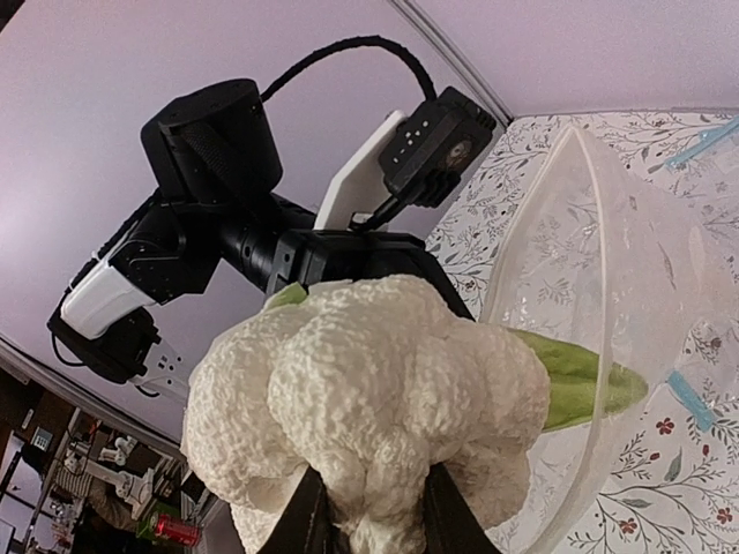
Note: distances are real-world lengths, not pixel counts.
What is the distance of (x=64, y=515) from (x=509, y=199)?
3.943 metres

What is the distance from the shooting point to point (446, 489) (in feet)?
0.229

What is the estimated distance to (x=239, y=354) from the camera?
8.3 centimetres

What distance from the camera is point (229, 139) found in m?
0.180

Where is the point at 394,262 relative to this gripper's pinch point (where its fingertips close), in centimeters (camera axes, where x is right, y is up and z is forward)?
(0.9, 5.8, 8.0)

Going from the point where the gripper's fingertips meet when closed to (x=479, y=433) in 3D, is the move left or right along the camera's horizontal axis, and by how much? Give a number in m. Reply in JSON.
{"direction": "right", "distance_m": 0.024}

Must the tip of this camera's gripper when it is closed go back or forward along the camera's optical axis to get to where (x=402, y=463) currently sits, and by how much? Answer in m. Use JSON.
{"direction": "back", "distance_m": 0.021}

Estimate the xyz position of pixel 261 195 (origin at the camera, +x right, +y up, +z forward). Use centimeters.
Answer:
(-6.0, 4.4, 20.8)

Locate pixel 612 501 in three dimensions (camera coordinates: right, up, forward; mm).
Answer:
(219, -205, 270)

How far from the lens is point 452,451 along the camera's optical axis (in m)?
0.081

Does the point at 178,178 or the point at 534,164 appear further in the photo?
the point at 534,164

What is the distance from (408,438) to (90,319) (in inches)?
15.00

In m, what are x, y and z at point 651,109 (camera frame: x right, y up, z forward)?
(0.453, 0.268, 0.485)

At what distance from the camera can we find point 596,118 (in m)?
0.578

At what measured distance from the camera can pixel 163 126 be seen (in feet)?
0.569

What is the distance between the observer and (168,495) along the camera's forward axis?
3.559 ft

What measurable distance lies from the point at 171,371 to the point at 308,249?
15.12 inches

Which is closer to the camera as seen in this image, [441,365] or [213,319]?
[441,365]

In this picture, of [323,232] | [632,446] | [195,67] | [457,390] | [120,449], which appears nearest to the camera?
[457,390]

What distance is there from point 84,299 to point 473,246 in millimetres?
566

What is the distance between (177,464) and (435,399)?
134.6 centimetres

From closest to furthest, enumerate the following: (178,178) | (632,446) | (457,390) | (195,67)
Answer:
(457,390)
(178,178)
(632,446)
(195,67)

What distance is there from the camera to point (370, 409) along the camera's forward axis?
0.235 ft

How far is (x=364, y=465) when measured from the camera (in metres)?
0.072

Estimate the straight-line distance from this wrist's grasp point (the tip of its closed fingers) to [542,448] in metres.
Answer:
0.345

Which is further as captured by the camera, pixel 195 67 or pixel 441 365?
pixel 195 67

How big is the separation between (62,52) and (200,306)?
0.550 m
